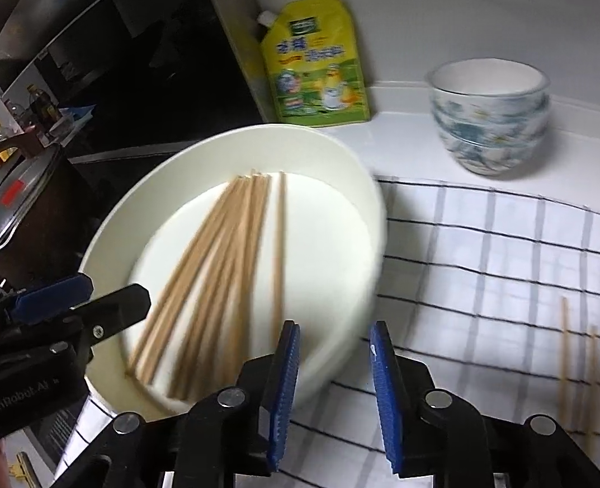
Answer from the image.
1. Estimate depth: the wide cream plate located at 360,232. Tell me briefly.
The wide cream plate located at 360,232 has a depth from the camera of 284 mm.
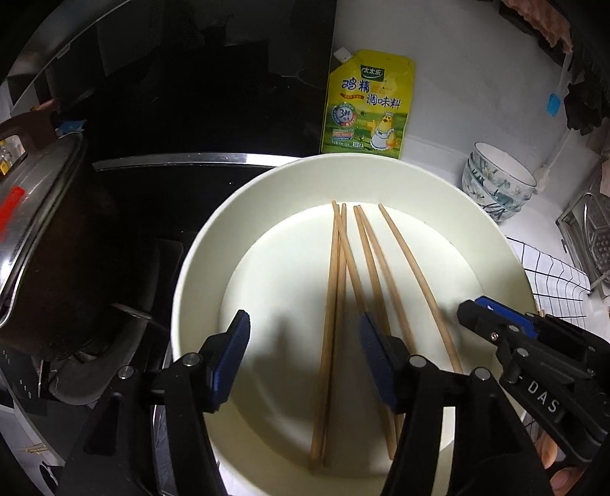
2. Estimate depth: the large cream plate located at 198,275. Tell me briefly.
The large cream plate located at 198,275 has a depth from the camera of 141 mm.
